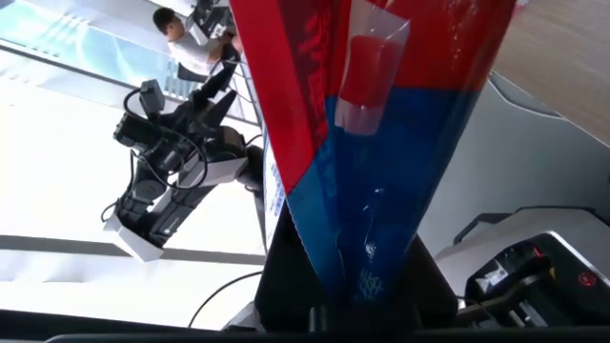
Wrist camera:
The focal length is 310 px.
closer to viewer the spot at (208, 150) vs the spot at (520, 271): The spot at (208, 150).
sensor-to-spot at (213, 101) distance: 0.610 m.
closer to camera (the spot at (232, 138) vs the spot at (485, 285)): The spot at (232, 138).
